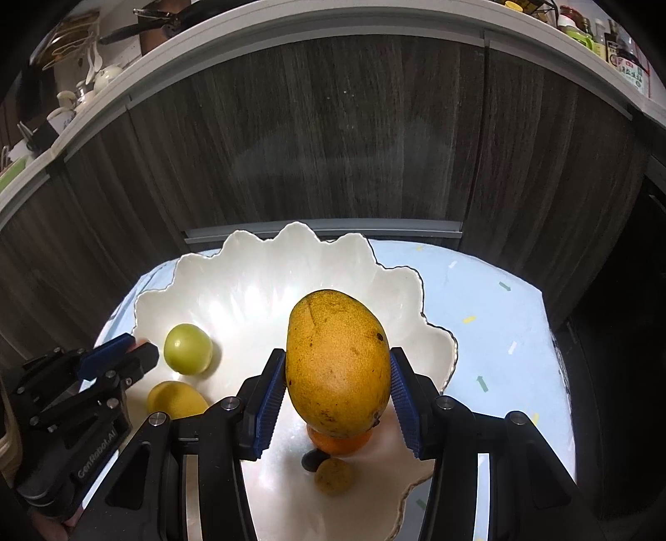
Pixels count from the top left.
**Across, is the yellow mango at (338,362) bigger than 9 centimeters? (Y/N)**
N

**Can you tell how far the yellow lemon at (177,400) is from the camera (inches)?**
Around 5.9 inches.

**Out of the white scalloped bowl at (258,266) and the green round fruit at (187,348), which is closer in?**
the green round fruit

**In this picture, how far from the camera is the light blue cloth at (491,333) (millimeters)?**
Depth: 212 millimeters.

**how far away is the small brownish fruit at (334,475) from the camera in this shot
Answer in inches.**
It's about 5.1 inches away.

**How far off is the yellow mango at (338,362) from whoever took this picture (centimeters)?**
The camera is 9.8 centimeters from the yellow mango at (338,362).

